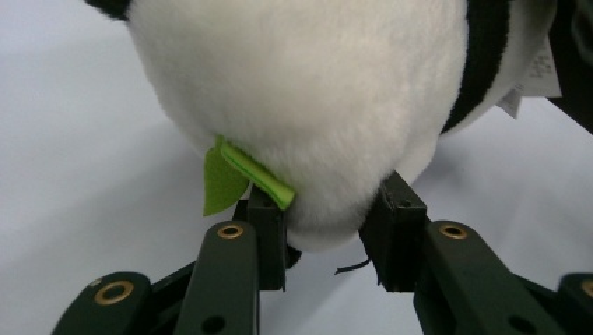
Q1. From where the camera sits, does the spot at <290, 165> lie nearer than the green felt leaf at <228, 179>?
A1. yes

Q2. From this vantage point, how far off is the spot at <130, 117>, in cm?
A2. 16.4 cm

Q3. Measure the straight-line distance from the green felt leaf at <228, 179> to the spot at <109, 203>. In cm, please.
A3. 7.4 cm

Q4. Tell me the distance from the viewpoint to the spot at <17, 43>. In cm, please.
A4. 16.1 cm

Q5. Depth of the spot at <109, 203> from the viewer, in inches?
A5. 5.4 in

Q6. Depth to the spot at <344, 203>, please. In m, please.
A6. 0.085 m

